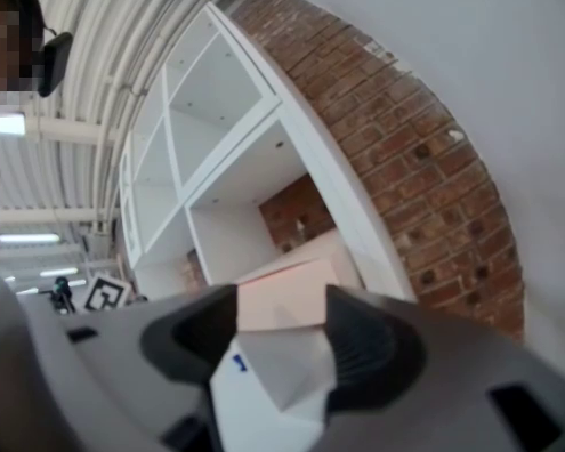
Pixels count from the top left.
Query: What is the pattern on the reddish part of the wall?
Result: Rows of bricks with mortar lines
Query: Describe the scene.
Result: A gripper with dark fingertips is in front of a white shelving unit with open compartments, seen at a tilt. A pale, boxy object is visible just beyond the fingers. Behind the shelves is a wall, and a ceiling with pipes and lights is on the left.
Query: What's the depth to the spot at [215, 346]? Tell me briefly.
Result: Around 7.7 cm.
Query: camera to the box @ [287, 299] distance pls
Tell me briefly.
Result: Its depth is about 16.7 cm.
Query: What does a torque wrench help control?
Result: How tightly a bolt is fastened
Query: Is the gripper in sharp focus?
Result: No, it looks blurry
